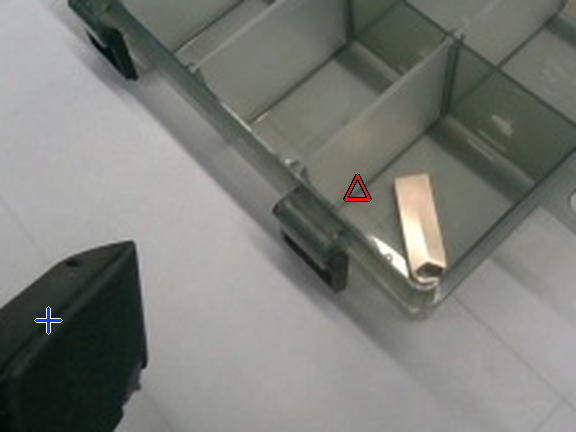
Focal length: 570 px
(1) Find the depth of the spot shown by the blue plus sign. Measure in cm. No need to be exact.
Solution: 7
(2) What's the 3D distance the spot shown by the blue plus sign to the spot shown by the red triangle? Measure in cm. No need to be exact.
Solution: 13
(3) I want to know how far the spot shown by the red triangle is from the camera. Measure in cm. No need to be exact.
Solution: 19
